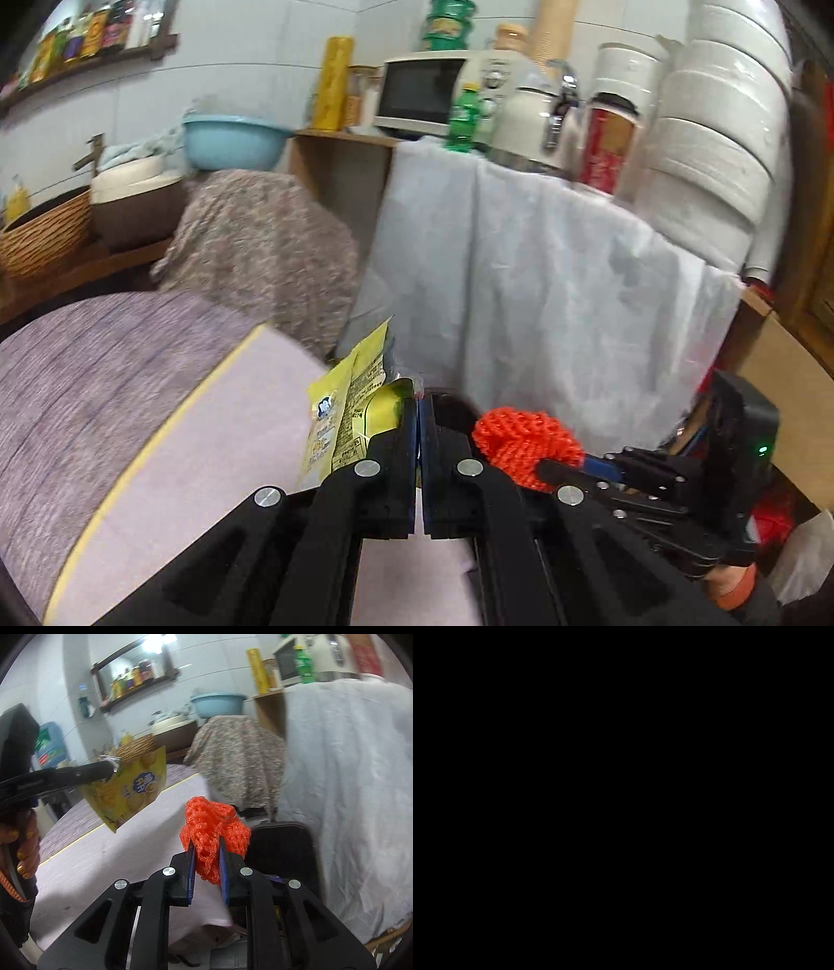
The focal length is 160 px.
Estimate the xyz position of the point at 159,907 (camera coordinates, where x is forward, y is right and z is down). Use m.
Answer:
(0.051, -0.019, 0.042)

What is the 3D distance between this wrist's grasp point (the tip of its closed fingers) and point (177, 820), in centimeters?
16.8

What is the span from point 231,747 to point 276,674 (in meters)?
0.587

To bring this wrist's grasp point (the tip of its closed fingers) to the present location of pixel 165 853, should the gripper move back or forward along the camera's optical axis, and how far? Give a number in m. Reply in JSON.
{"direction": "forward", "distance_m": 0.094}

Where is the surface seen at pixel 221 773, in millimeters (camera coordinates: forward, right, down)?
(899, 83, -156)

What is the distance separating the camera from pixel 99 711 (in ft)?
3.418

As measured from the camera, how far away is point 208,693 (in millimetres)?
804

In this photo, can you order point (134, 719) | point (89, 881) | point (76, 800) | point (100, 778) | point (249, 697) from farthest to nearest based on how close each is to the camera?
1. point (134, 719)
2. point (249, 697)
3. point (76, 800)
4. point (89, 881)
5. point (100, 778)

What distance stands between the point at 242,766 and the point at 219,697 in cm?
41.1

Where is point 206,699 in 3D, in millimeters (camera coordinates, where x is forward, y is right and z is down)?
(762, -3, -569)

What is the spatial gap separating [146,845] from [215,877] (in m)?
0.185

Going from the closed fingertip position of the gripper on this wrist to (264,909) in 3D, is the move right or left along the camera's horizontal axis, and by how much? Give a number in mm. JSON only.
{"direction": "right", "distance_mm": 22}

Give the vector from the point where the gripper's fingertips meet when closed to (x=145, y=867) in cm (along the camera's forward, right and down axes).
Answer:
(8.0, -9.2, 6.1)

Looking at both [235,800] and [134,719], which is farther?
[134,719]

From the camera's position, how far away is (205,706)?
2.619 feet

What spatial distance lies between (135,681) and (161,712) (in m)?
0.370

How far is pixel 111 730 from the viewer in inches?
47.23

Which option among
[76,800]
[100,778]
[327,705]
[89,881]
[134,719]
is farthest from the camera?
[134,719]

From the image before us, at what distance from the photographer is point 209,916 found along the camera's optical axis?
0.664 ft

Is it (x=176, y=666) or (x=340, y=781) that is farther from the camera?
(x=176, y=666)

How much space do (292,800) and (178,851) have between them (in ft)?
1.967

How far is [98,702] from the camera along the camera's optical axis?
1.009m

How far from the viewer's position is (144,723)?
1.183 m

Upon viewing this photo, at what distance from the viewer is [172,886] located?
6.7 centimetres

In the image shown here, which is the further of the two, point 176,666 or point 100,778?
point 176,666

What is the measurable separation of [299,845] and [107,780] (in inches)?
19.00

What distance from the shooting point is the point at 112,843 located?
276 millimetres
